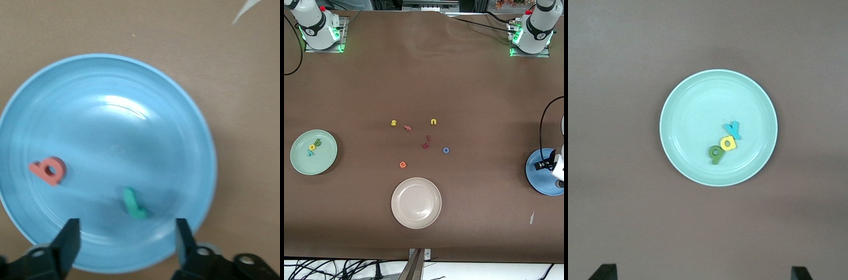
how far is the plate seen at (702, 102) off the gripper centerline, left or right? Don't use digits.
Three centimetres left.
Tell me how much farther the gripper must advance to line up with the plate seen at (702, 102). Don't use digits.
Thirty-six centimetres.
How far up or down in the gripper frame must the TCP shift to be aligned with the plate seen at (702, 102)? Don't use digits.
Thirteen centimetres up.
